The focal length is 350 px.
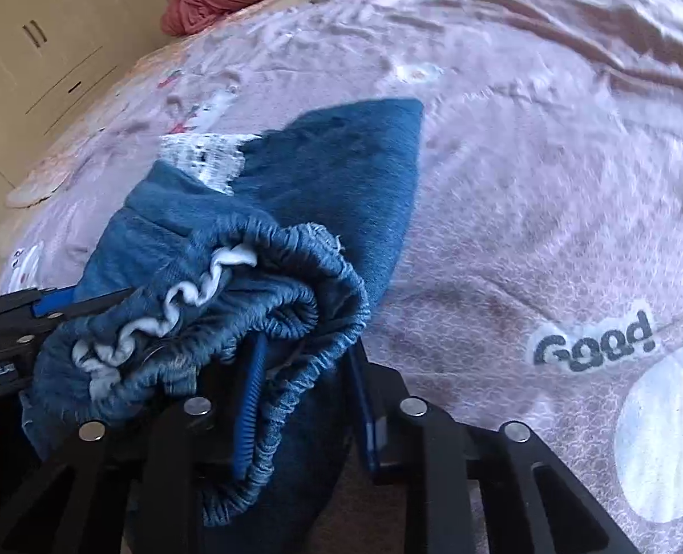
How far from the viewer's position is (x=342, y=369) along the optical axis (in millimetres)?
98

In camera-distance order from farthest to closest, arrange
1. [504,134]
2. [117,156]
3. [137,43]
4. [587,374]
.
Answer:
[137,43]
[117,156]
[504,134]
[587,374]

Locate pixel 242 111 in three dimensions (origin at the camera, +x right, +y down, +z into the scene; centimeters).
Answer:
(-8.2, -14.1, 26.6)

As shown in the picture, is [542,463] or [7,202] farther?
[7,202]

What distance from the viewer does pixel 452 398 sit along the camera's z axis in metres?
0.095

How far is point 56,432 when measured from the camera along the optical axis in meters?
0.067

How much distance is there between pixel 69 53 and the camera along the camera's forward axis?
1.431m

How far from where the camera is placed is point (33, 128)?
1.394 meters

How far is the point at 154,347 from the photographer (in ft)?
0.268

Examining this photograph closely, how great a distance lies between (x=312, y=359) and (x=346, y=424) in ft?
0.081

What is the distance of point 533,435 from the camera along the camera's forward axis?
6.7cm

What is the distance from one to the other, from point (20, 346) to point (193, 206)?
9.7 cm

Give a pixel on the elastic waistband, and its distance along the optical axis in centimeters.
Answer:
(249, 300), 9.1 centimeters

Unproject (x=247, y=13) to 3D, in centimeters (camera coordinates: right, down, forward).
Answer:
(-26.7, -80.7, 82.0)

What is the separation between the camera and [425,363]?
0.348 feet

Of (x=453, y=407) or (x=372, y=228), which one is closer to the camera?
(x=453, y=407)

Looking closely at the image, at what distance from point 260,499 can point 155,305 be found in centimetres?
6.9

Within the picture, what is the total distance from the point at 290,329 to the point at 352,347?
1.9cm
